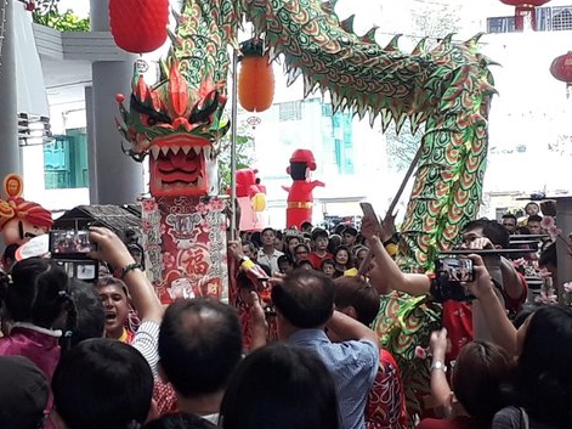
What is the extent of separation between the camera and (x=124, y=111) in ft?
20.0

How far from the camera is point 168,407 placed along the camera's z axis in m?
3.03

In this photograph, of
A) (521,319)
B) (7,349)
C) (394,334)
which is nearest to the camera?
(7,349)

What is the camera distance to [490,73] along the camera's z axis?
648 centimetres

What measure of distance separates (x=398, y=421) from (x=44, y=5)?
48.3 feet

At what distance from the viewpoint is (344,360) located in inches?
106

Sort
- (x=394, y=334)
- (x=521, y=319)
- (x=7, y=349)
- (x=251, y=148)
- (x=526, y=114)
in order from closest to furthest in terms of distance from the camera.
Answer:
1. (x=7, y=349)
2. (x=521, y=319)
3. (x=394, y=334)
4. (x=251, y=148)
5. (x=526, y=114)

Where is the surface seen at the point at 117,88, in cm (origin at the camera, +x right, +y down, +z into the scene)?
(-225, -168, 1476)

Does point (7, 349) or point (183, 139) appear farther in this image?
point (183, 139)

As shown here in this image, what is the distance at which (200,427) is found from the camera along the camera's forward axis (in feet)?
5.37

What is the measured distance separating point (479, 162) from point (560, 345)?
3.91 metres

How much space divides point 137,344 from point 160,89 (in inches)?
135

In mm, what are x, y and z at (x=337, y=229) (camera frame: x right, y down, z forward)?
(508, 145, 11193)

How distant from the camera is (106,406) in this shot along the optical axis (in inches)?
80.3

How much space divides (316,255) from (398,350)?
11.9 feet

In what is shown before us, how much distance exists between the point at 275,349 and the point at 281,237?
8.97 meters

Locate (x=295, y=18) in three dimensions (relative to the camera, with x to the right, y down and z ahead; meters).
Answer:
(0.06, -1.23, 7.00)

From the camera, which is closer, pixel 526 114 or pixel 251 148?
pixel 251 148

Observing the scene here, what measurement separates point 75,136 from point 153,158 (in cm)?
2266

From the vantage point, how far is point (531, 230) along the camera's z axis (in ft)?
27.7

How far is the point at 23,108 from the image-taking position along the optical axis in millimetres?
14379

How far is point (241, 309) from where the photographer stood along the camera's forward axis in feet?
15.9
